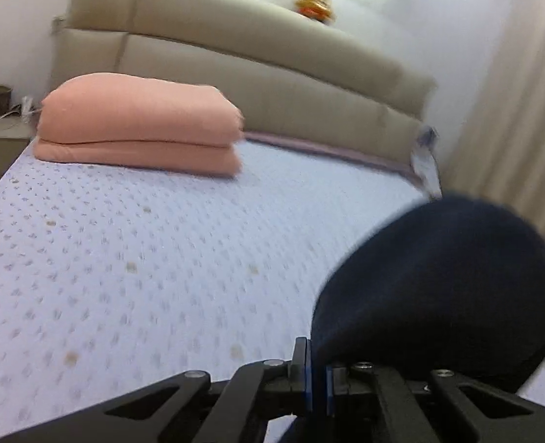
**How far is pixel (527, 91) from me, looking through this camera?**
158.5 cm

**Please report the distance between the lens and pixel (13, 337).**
36.7 cm

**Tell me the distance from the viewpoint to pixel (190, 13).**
126.5 cm

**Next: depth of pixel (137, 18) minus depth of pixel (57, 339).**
81.5 cm

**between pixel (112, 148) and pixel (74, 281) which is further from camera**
pixel (112, 148)

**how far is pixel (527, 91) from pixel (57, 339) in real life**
225.4 cm

